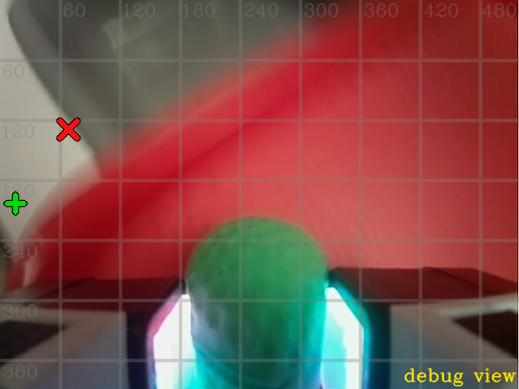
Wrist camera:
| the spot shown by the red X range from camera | 17.3 cm. |
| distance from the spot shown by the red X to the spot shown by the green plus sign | 5.7 cm. |
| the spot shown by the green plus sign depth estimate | 15.7 cm. |
